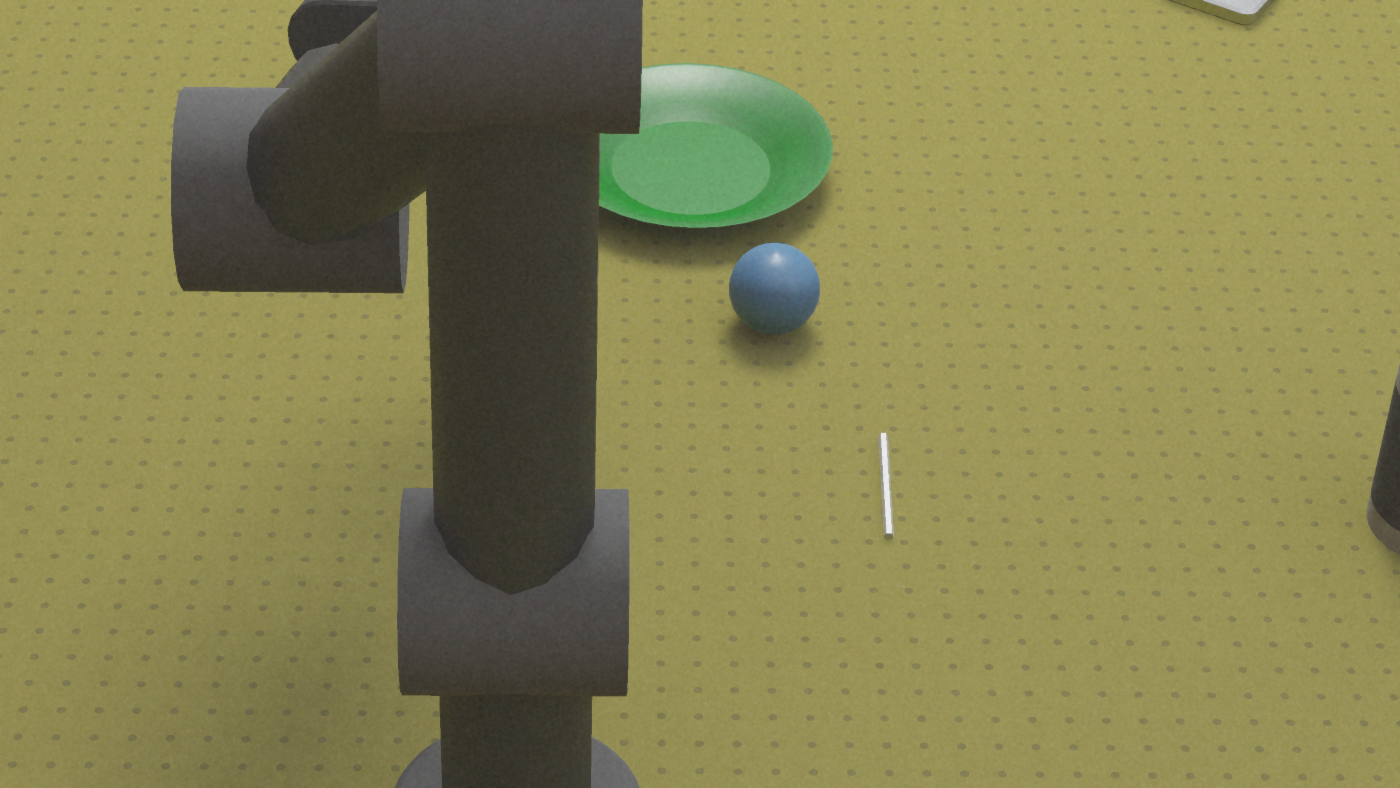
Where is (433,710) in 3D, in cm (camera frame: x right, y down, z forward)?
(-13.3, 15.8, 157.1)

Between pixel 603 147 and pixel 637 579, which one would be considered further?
pixel 603 147

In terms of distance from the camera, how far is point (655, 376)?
1777 millimetres

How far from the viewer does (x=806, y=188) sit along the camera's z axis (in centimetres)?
188.3

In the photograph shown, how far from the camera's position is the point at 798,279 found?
177.7cm

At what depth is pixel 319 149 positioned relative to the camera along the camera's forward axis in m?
1.307

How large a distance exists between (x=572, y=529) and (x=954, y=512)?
0.407m

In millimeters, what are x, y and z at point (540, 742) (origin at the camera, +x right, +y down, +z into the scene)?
(-71, 155, 1404)

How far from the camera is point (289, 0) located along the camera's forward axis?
206.0 centimetres

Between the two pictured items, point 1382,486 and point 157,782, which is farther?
point 1382,486

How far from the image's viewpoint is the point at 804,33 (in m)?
2.050

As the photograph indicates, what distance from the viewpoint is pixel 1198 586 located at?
5.441 ft

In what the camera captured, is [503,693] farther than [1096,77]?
No

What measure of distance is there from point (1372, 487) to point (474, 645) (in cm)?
57.6

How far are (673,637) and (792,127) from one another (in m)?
0.442

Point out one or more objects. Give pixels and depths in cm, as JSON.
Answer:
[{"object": "plate", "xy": [713, 149], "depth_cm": 194.0}]

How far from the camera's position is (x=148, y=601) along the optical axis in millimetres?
1624

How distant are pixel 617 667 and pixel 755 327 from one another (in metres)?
0.467
